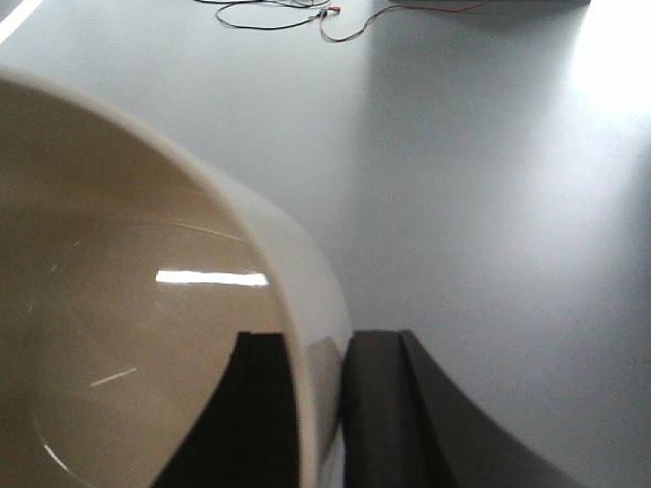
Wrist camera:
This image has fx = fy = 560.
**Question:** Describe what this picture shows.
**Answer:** A pale, round-rimmed container fills the left side in front of a smooth grey surface, with black gripper parts at the bottom and thin red and black wires at the top.

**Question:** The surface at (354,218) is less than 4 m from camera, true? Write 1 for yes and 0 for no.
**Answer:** 1

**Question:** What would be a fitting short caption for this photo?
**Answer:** Pale container above a grey surface

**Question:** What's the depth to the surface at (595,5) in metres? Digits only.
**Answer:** 2.38

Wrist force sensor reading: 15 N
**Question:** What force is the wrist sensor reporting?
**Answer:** The wrist sensor is reporting 15 N.

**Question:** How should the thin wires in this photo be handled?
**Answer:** Move them gently and avoid pulling on them, so that they don't snag or break.

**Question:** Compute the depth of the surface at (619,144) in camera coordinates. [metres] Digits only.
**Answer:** 1.72

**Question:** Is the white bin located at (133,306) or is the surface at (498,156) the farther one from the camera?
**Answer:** surface at (498,156)

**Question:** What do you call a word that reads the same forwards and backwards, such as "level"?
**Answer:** It is called a palindrome.

